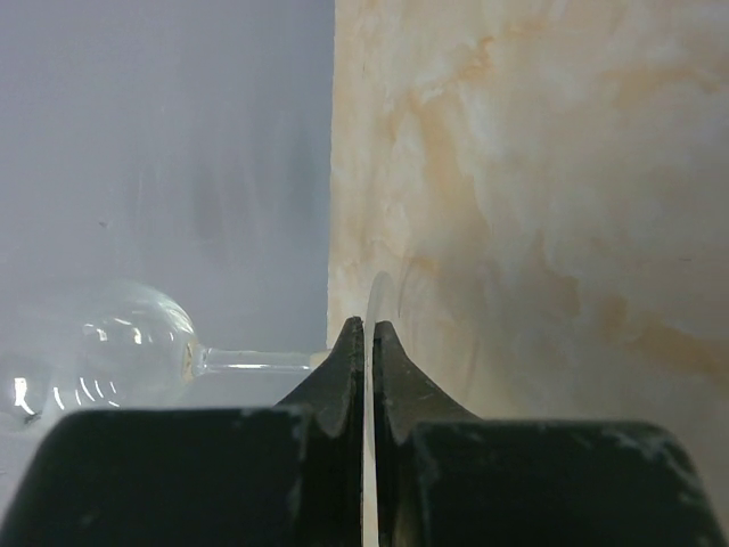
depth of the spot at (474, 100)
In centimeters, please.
12.3 cm

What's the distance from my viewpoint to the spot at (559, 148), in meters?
0.100 m

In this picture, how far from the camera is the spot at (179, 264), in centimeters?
29.6 cm

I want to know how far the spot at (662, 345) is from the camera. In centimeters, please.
8.5 cm

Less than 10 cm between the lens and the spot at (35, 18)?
No

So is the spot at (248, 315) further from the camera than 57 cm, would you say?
No

